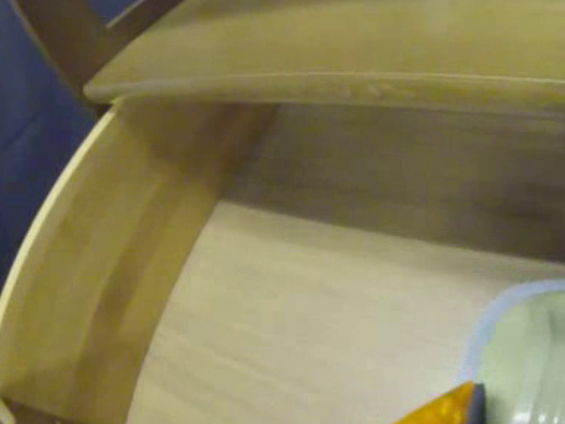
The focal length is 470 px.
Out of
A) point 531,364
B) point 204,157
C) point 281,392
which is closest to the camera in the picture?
point 531,364

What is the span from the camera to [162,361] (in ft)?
0.85

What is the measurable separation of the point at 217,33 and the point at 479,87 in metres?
0.14

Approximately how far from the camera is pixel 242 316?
0.804 ft

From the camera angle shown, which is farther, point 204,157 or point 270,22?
point 204,157

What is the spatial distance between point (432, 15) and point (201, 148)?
0.621ft

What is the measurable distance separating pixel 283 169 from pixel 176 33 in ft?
0.38

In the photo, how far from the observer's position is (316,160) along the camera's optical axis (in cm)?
28.6

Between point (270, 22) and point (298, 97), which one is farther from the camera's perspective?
point (270, 22)

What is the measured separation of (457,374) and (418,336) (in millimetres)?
25

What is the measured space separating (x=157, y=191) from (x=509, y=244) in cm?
19.7

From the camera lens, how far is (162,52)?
228 mm

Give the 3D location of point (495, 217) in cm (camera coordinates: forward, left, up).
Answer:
(20.2, -9.8, -0.3)

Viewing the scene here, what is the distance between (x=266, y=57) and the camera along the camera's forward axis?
16.3 cm

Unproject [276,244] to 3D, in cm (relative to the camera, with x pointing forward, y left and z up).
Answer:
(26.2, 0.4, -2.0)

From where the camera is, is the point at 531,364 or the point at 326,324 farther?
the point at 326,324

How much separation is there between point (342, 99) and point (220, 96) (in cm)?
5.7

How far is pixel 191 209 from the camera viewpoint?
29.4 centimetres

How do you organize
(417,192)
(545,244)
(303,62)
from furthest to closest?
(417,192) → (545,244) → (303,62)

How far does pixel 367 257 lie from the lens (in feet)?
0.74

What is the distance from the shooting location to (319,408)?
0.641 ft

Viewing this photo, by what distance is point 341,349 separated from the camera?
8.07 inches

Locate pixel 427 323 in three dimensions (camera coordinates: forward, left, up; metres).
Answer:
(0.190, -0.059, -0.055)
